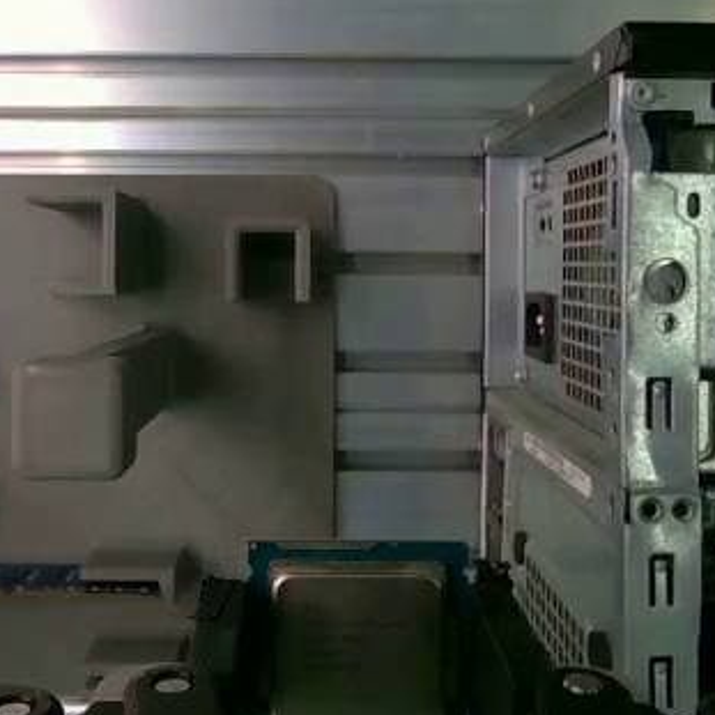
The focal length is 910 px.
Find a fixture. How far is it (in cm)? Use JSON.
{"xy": [65, 433], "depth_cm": 22.3}
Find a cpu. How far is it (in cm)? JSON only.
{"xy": [357, 649], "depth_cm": 14.7}
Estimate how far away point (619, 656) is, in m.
0.199
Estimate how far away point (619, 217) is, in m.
0.201
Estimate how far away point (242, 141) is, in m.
0.371
